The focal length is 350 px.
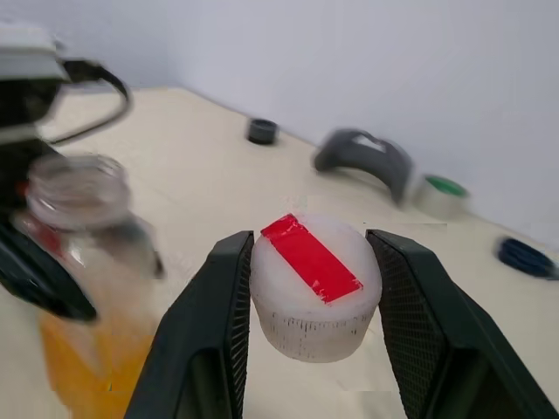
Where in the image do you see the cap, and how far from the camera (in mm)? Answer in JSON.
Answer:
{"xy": [314, 283], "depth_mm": 80}

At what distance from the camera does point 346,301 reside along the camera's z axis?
0.077 meters

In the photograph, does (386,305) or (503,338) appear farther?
(386,305)

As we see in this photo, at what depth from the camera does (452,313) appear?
6.3 centimetres

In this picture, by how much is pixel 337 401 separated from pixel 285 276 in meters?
0.218

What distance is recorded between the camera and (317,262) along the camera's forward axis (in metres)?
0.083

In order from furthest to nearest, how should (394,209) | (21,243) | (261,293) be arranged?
(394,209) > (21,243) > (261,293)

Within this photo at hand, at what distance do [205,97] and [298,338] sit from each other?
89.5 cm

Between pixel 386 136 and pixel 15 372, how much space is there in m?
0.647

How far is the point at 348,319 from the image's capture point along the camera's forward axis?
0.251 ft

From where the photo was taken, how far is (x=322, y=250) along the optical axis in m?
0.086

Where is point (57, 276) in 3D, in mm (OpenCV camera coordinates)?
(-83, 24, 130)

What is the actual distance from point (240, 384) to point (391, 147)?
587 mm

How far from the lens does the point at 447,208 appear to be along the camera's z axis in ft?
1.847

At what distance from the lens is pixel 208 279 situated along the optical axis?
0.071m

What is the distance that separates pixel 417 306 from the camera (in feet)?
0.222

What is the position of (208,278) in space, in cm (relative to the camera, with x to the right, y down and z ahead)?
(-1.4, 1.4, 7.1)

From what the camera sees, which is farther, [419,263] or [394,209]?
[394,209]
